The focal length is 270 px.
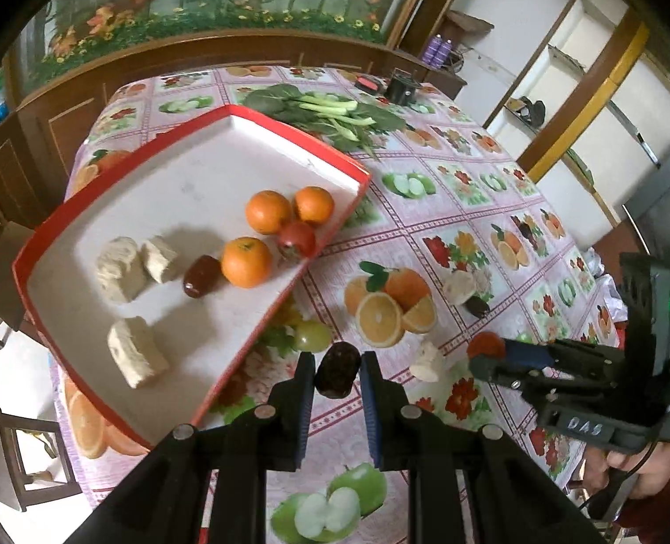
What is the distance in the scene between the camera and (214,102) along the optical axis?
0.31 metres

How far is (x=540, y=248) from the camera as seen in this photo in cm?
37.5

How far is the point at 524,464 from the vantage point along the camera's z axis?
0.05 metres

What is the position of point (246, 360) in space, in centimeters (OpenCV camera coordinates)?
(-5.9, 5.8, 16.7)

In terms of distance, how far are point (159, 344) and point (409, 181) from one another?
1.055 feet

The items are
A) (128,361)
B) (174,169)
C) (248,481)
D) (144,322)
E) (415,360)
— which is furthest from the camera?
(174,169)

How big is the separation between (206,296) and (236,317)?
0.03 metres

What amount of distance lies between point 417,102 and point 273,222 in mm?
545

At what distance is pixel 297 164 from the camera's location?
0.28 meters

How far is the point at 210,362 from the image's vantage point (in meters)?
0.15

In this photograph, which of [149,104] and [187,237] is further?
[149,104]

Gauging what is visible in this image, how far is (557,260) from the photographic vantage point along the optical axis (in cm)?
37.8

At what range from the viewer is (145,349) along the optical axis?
0.12 m

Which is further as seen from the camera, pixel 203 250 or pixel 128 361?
pixel 203 250

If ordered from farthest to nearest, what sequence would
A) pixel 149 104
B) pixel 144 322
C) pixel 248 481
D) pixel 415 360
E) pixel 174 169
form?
1. pixel 149 104
2. pixel 174 169
3. pixel 415 360
4. pixel 144 322
5. pixel 248 481

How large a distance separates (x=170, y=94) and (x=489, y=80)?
1.75 metres

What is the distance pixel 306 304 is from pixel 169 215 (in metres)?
0.14

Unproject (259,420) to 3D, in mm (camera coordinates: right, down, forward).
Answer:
(-24, 46, 72)

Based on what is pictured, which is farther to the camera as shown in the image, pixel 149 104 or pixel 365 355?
pixel 149 104

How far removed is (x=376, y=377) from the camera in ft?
0.32

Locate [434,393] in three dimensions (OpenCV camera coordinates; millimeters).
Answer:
(81, 97, 193)

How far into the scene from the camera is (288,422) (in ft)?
0.25

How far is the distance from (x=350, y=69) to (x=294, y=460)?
1550mm
